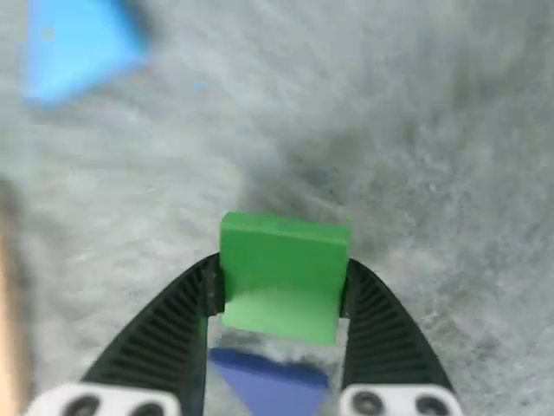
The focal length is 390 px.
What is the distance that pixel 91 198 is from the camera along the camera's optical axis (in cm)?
12.9

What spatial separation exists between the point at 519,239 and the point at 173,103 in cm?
11.8

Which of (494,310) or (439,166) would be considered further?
(494,310)

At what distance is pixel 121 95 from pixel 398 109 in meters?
0.080

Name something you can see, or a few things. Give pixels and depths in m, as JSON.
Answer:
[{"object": "green square", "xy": [285, 273], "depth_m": 0.113}]

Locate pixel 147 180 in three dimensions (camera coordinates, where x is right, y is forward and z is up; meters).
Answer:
(-0.040, 0.126, 0.007)

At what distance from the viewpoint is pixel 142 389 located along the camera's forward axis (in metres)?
0.076

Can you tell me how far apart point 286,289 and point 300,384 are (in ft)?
0.189

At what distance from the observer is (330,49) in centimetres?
10.7

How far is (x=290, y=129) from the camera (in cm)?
11.7

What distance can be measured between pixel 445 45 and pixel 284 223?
6.4 cm

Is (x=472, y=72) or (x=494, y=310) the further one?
(x=494, y=310)

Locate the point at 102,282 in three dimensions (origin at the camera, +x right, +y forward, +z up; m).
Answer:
(-0.062, 0.144, -0.029)

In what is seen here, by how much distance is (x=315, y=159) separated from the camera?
120 millimetres

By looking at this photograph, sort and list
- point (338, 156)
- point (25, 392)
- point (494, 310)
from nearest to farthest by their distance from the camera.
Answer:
point (338, 156)
point (494, 310)
point (25, 392)

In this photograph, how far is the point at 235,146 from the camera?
119mm

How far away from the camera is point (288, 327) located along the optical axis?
12.1 centimetres

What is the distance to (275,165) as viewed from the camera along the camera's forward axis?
0.399 ft
